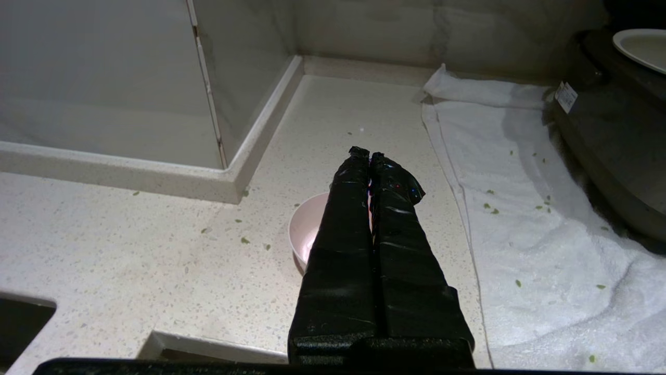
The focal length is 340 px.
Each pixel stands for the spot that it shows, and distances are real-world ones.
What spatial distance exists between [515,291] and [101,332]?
41.4 cm

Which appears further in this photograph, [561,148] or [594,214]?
[561,148]

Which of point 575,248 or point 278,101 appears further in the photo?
point 278,101

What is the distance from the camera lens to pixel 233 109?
42.7 centimetres

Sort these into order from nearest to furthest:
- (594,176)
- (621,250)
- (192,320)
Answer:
(192,320), (621,250), (594,176)

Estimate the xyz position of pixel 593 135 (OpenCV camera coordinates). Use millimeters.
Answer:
(344, -81, 450)

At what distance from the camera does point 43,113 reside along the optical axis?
0.408 meters

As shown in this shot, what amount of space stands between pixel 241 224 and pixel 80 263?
17.3 centimetres

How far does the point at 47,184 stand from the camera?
0.454 metres

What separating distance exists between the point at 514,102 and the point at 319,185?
415mm

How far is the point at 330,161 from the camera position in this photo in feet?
1.707

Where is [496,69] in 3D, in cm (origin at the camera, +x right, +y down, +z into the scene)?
(33.3, -25.9, 69.6)

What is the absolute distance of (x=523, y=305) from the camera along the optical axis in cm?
35.4

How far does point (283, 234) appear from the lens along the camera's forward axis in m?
0.413

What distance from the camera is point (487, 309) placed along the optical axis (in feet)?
1.151

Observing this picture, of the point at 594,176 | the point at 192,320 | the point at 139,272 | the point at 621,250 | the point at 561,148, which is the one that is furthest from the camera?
the point at 561,148

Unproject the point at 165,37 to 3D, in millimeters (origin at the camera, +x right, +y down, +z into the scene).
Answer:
(-162, -152, 324)

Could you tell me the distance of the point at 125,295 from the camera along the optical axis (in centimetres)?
34.4

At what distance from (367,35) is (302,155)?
12.99 inches

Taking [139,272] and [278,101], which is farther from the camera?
[278,101]

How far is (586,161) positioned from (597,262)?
15.2cm

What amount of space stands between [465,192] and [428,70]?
13.40 inches

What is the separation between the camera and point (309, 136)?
1.864 ft
